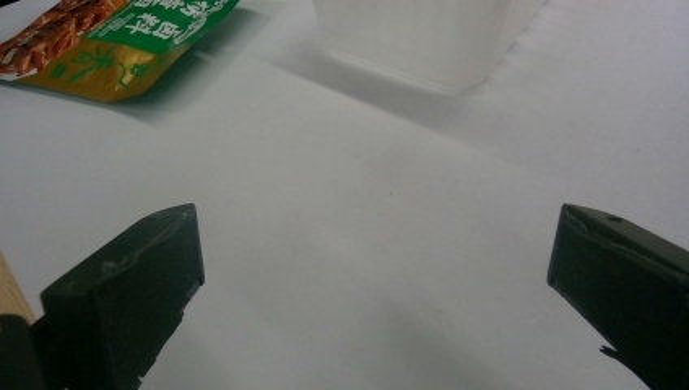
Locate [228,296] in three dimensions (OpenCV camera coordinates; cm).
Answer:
(-5.5, 4.8, 16.7)

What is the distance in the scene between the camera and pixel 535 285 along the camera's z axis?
0.517ft

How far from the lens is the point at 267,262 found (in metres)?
0.176

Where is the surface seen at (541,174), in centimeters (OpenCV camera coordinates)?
(10.8, -1.1, 19.2)

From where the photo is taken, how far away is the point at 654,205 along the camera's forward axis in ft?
0.574

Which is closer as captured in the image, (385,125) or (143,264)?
(143,264)

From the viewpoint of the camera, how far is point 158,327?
0.069 meters

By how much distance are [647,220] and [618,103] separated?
8.7 centimetres

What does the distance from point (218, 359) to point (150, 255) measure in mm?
104

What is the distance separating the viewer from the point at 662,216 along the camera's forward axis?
171 mm

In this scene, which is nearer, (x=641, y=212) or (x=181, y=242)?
(x=181, y=242)

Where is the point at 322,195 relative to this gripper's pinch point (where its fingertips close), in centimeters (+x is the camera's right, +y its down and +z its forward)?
(-2.1, -0.6, 8.4)

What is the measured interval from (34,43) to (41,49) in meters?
0.015

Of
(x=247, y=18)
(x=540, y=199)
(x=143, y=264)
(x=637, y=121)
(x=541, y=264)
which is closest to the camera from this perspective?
(x=143, y=264)

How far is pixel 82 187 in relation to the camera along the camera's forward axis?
0.216m

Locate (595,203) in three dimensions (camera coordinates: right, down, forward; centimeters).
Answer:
(12.8, 0.5, 17.9)

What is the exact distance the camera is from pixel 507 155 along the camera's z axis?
202 millimetres

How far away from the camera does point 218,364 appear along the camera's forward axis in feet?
0.489

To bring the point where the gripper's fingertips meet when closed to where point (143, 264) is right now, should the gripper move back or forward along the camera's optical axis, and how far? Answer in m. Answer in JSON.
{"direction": "back", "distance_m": 0.048}

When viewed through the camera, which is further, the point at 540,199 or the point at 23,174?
the point at 23,174

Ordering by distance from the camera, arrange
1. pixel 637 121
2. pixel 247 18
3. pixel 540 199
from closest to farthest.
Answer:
1. pixel 540 199
2. pixel 637 121
3. pixel 247 18

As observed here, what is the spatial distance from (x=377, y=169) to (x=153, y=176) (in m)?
0.137

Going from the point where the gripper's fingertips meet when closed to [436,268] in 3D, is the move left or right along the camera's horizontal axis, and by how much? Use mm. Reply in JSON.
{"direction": "right", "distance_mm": 35}

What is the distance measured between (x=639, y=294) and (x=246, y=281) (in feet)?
0.488

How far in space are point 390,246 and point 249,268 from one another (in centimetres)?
7.1

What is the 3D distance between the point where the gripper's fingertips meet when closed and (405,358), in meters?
0.071

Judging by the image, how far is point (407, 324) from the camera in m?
0.152
